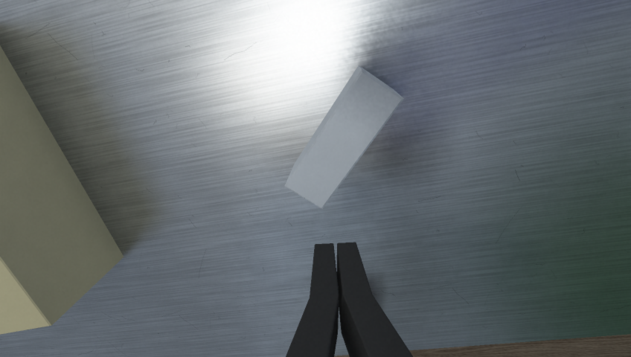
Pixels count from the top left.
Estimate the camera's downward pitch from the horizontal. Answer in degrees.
Roughly 67 degrees

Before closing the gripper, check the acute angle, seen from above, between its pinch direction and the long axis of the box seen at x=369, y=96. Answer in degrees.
Roughly 55 degrees

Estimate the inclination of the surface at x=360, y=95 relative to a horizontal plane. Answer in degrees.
Roughly 0 degrees

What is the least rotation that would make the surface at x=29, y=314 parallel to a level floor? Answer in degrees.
Roughly 0 degrees

